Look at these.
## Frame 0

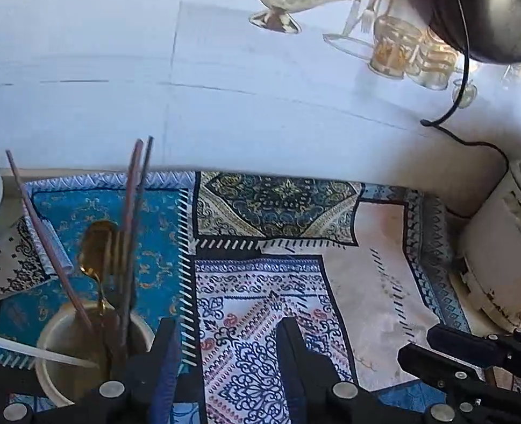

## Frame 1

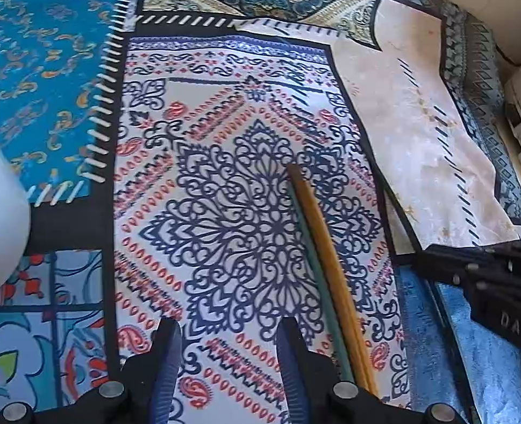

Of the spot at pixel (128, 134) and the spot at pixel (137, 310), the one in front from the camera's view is the spot at pixel (137, 310).
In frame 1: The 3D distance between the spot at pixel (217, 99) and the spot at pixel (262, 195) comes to eight centimetres.
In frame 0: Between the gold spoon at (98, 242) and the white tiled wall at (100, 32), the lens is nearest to the gold spoon.
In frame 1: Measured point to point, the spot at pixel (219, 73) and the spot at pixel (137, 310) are seventeen centimetres apart.
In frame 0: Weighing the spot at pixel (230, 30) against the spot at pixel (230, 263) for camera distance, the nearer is the spot at pixel (230, 30).
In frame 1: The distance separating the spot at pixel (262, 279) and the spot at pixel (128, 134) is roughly twelve centimetres.
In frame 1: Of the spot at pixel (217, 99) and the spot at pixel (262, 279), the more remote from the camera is the spot at pixel (217, 99).
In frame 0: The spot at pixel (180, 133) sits thirty-nine centimetres from the camera.
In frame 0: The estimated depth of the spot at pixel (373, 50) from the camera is thirty-four centimetres.
